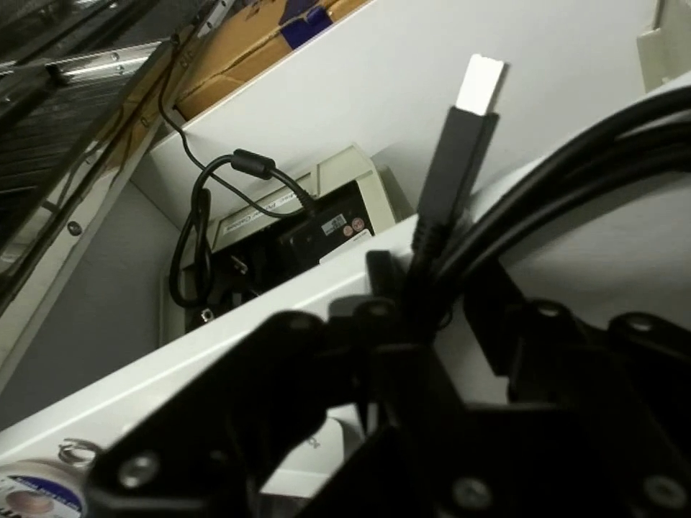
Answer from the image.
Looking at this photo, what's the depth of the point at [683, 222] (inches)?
roughly 6.5 inches
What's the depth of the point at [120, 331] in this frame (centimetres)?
roughly 41.9 centimetres
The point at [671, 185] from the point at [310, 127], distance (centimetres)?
roughly 39.5 centimetres
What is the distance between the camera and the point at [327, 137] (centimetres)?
roughly 52.0 centimetres
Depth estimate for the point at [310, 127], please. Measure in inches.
roughly 20.2 inches
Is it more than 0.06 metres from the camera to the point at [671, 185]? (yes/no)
yes
